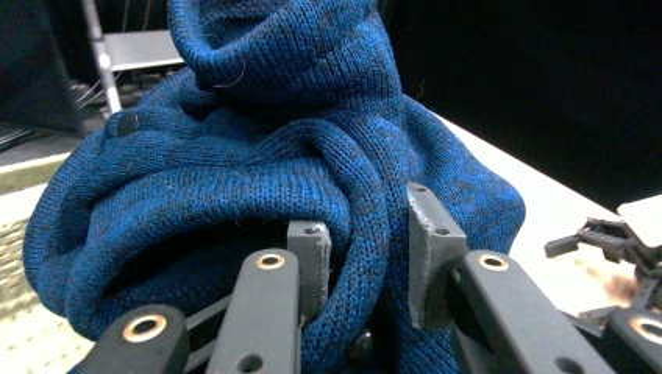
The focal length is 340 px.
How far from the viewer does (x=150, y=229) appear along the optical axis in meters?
0.08

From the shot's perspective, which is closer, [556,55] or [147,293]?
[147,293]

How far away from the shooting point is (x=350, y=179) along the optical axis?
0.09 metres

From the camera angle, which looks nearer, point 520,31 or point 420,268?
point 420,268

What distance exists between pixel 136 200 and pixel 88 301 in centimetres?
2.7

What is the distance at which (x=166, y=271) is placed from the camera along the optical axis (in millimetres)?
92

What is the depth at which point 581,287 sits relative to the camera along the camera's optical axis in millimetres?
418

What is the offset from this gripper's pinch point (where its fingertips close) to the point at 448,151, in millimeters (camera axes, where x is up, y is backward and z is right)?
(21, -12, 34)

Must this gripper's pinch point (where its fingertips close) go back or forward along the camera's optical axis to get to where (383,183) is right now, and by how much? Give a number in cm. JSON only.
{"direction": "back", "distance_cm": 2.1}

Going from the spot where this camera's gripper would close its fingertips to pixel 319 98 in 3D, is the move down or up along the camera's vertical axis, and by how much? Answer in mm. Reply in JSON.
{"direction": "up", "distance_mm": 32}

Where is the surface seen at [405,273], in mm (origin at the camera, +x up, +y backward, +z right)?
(-23, -92, 20)

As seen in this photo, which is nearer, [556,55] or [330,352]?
[330,352]

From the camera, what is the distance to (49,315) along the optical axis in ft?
0.91

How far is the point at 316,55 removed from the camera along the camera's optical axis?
0.284ft

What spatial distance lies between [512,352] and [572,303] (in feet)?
1.46

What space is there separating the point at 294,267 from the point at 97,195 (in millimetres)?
67

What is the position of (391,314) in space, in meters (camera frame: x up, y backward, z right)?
(-0.035, -0.092, 0.016)

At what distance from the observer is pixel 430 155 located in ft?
0.42

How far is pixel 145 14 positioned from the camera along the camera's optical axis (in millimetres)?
1591

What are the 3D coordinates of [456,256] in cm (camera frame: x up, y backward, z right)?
(-1.6, -7.8, 2.9)

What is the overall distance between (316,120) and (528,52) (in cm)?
109.3

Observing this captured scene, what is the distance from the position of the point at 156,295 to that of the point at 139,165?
0.117 feet

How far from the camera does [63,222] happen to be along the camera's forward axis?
0.10 metres

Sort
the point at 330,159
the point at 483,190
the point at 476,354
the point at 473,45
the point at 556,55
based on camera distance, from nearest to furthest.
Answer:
the point at 476,354 → the point at 330,159 → the point at 483,190 → the point at 556,55 → the point at 473,45

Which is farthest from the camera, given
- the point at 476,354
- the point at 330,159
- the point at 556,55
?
the point at 556,55

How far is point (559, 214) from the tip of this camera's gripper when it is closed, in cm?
54.2
